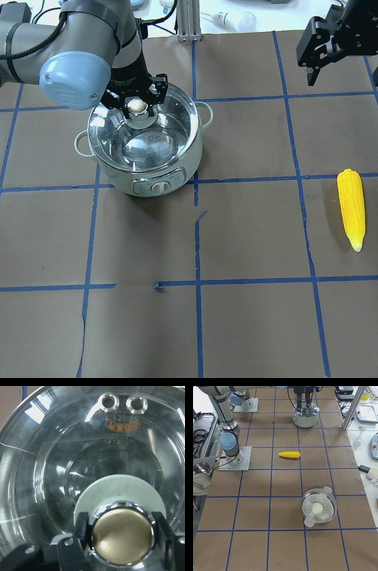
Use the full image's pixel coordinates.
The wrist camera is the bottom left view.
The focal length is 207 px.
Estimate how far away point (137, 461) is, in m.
0.190
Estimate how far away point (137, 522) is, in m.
0.124
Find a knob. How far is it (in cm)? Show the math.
Location: (123, 535)
Edges: (100, 516), (144, 556)
Apparent span = √((144 - 100)² + (556 - 516)²) = 59 px
True span ≈ 3.6 cm
Depth = focal length × true span / apparent span = 207 × 3.6 / 59 = 12.6 cm
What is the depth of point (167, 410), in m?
0.171
